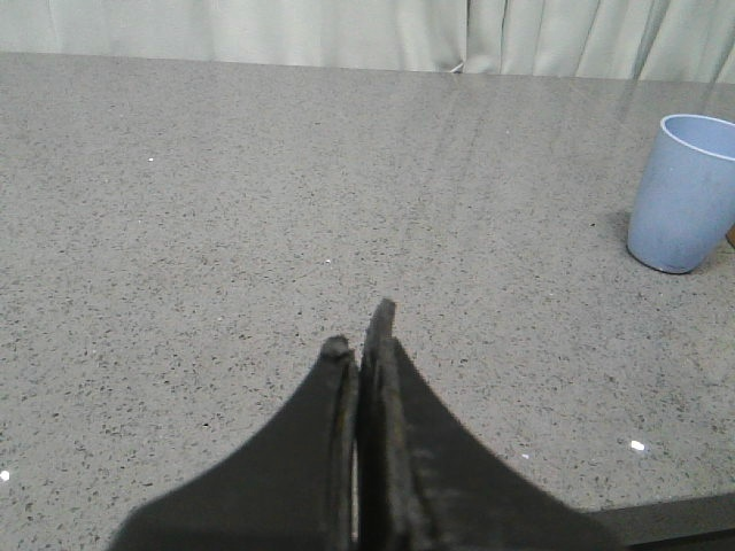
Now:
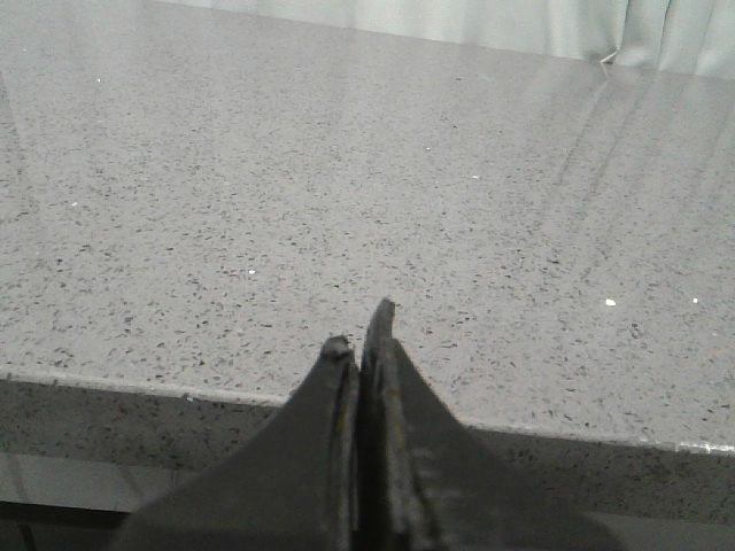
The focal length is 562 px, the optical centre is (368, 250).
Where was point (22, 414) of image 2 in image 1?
out of view
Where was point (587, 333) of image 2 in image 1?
hidden
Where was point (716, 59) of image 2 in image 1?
[550, 60]
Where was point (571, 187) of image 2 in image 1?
[409, 256]
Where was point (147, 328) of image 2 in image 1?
[45, 510]
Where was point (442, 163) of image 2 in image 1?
[299, 247]
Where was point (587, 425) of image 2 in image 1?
hidden
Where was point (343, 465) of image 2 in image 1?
on the gripper
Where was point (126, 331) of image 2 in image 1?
[28, 517]
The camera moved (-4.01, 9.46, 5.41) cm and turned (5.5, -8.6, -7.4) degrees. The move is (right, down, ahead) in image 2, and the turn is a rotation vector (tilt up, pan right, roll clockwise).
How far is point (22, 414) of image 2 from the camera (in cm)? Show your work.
In image 1: out of view, so can't triangulate
Depth by eye ≈ 18.5 cm
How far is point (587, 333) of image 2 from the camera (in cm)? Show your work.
In image 1: hidden, so can't triangulate
Depth by eye ≈ 23.6 cm
